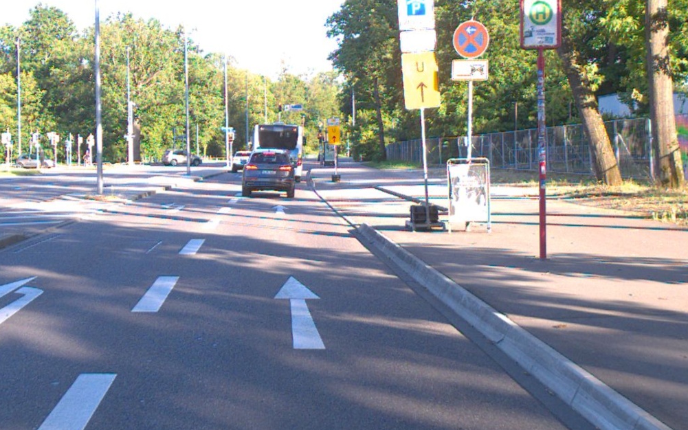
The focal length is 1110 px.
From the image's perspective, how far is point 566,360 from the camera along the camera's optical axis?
7.48 metres

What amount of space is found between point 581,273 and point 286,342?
4.27 metres

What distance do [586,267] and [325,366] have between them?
210 inches

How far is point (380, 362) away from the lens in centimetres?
798

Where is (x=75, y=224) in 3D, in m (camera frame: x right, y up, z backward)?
(-5.41, -0.18, -22.18)

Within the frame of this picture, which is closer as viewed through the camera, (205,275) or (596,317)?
(596,317)

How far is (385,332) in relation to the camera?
30.2ft

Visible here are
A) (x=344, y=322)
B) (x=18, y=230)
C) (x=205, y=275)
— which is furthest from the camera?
(x=18, y=230)

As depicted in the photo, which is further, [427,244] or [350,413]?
[427,244]

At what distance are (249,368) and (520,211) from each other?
16.2 m

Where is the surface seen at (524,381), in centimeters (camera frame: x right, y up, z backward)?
(117, -103, -737)

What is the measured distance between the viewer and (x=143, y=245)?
1716cm

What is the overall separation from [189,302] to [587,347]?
4388mm

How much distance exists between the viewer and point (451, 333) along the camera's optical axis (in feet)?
30.5

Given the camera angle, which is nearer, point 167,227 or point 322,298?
point 322,298

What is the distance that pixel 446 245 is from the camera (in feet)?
50.8

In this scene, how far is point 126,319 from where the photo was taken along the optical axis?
31.7 feet

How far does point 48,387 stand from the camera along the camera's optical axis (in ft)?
22.7

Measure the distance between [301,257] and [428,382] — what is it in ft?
27.1

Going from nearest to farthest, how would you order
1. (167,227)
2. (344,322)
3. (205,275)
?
(344,322) → (205,275) → (167,227)

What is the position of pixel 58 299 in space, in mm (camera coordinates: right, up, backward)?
(-2838, -800, -10926)

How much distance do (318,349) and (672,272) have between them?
193 inches

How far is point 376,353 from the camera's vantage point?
828 centimetres
